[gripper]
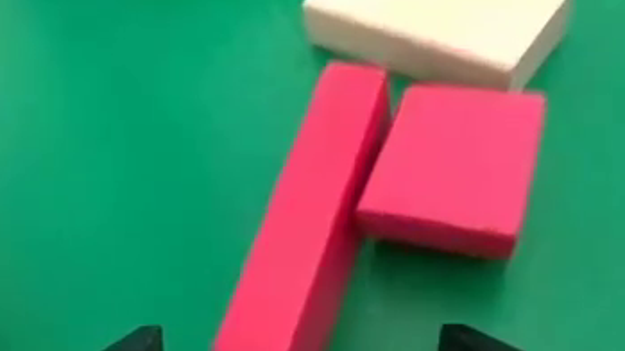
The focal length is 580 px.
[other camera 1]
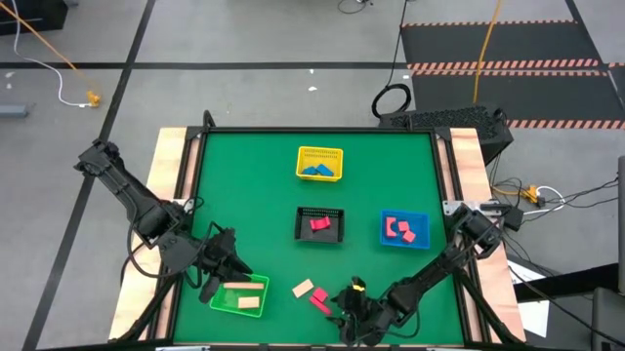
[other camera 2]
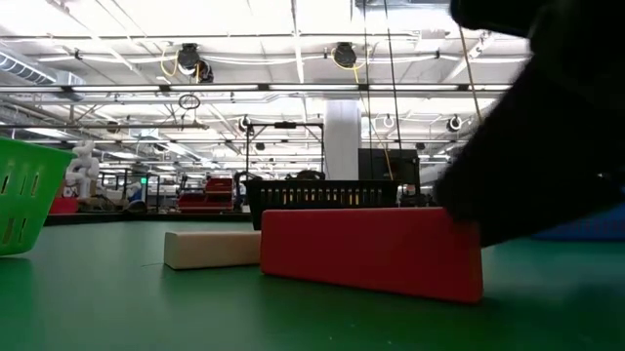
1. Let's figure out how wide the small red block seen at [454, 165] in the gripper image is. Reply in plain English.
Somewhere near 3 cm.
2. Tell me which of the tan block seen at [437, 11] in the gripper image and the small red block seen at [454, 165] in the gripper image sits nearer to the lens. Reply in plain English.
It's the small red block.
